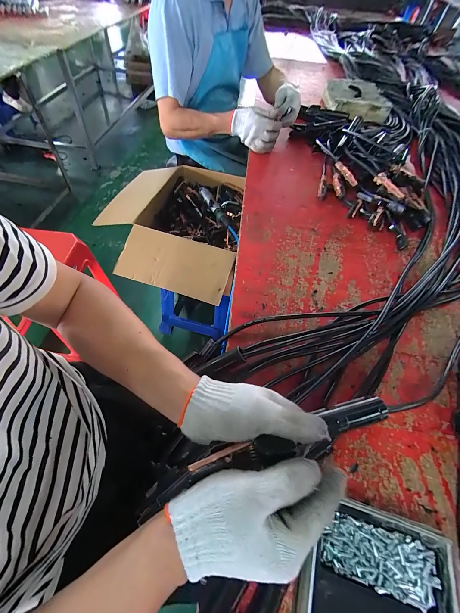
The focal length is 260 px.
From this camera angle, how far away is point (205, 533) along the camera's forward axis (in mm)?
178

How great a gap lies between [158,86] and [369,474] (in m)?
1.12

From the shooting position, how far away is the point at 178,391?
252mm

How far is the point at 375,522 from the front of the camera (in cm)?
30.4

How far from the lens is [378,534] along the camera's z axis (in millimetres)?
301

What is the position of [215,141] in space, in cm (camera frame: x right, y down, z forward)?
(-6.4, -62.6, 101.8)

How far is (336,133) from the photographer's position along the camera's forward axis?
943mm

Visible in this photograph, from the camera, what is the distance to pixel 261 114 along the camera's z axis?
0.83 metres

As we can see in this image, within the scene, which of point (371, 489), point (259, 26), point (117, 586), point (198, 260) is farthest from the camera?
point (259, 26)

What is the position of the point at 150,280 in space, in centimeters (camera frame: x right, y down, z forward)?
(-23.5, -7.2, 72.4)

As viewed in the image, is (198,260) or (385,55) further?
(385,55)

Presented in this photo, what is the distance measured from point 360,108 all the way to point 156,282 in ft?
3.43

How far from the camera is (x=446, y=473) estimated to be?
1.237ft

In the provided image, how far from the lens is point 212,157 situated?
39.60 inches

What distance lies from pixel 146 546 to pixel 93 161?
2.66 meters

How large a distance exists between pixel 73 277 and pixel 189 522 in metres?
0.31

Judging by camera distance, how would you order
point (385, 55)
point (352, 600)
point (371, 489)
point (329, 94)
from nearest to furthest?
point (352, 600) < point (371, 489) < point (329, 94) < point (385, 55)

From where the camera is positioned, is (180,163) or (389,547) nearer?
(389,547)

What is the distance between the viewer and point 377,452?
0.38m

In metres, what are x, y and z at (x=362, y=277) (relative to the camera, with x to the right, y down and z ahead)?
(0.291, -0.061, 0.602)

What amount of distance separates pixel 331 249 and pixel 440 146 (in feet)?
2.25

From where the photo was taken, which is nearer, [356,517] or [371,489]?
[356,517]

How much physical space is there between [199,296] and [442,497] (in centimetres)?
59.2
